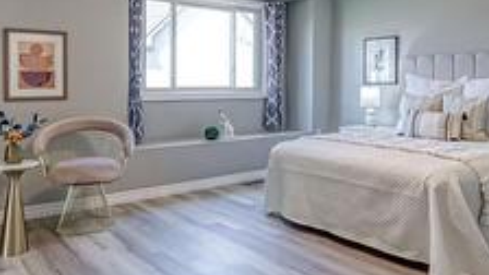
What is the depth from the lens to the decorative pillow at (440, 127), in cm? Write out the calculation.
Edge pixels: (413, 124), (462, 128)
Actual size across the view ≈ 40.7 cm
Size in the image = √((462 - 413)² + (128 - 124)²) = 49 px
Focal length ≈ 450 px
Depth = focal length × actual size / size in the image = 450 × 40.7 / 49 = 373.8 cm
